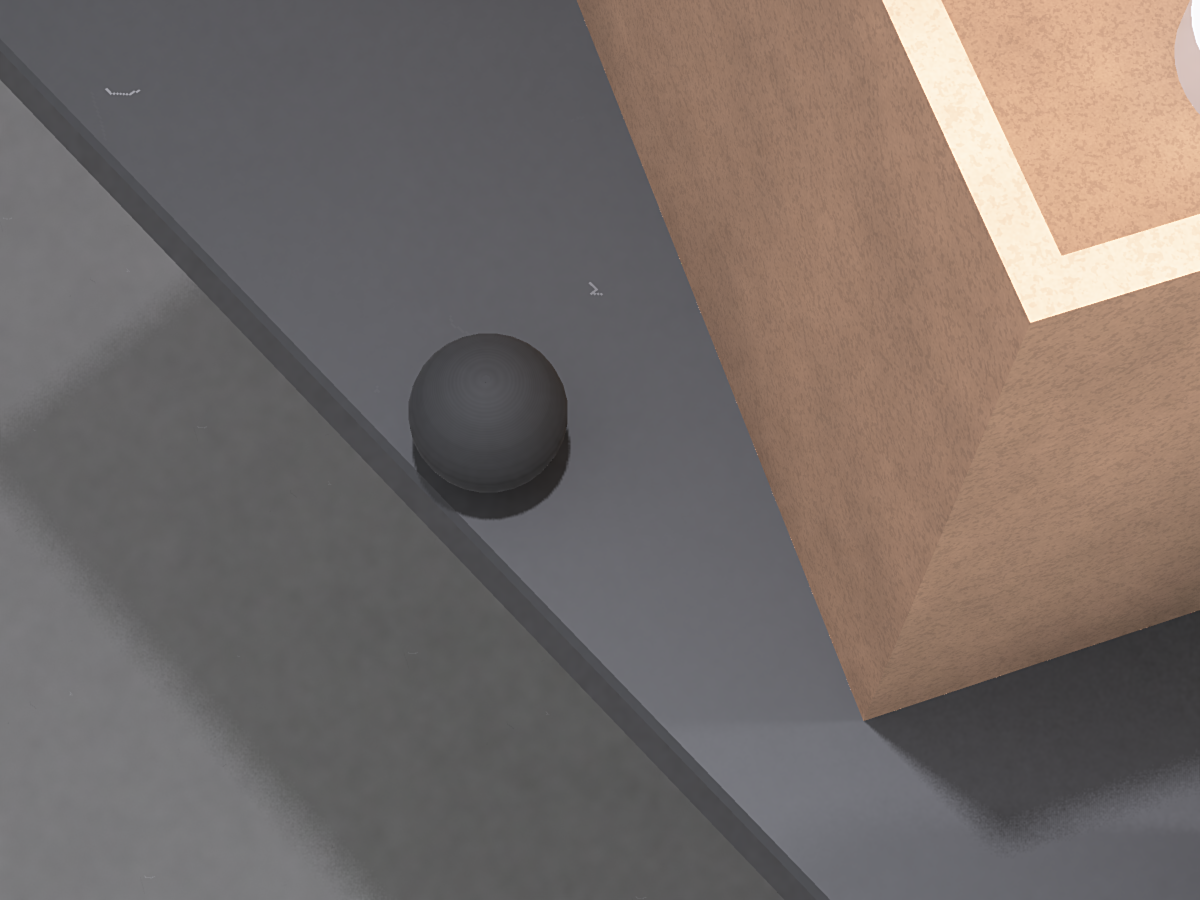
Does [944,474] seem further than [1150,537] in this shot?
No

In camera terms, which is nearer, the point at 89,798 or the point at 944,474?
the point at 944,474

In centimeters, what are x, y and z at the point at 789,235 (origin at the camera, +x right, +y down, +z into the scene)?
(4.1, -4.6, 49.5)

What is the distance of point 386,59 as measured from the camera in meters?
0.639

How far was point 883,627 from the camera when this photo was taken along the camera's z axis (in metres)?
0.517

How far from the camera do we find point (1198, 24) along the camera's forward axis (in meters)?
0.621

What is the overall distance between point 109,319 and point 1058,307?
1091mm

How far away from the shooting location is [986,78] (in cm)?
63.6

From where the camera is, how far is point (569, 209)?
621 mm

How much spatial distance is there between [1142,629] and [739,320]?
0.127 metres

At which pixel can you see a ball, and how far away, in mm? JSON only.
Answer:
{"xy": [488, 412], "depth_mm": 555}

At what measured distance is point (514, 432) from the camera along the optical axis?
0.557m

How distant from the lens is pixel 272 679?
1.303 m

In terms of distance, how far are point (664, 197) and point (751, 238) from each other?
0.086 m

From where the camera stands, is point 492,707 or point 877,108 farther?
point 492,707

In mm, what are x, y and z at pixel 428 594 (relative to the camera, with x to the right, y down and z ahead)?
(-99, 83, 1324)

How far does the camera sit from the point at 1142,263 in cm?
36.8

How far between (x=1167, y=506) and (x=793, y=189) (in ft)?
0.338
